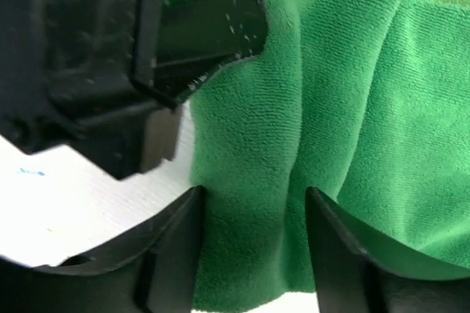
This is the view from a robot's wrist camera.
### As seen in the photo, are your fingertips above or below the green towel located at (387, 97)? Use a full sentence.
In the photo, the fingertips are below the green towel located at (387, 97).

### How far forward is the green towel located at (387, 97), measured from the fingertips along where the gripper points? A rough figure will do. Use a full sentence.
Depth-wise, along the approach, the green towel located at (387, 97) lies in front of the fingers by 4 centimeters.

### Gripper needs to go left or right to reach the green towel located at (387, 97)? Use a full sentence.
For alignment with the green towel located at (387, 97), the direction of travel is right.

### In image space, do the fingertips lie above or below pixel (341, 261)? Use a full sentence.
In the camera image, the fingertips are above pixel (341, 261).

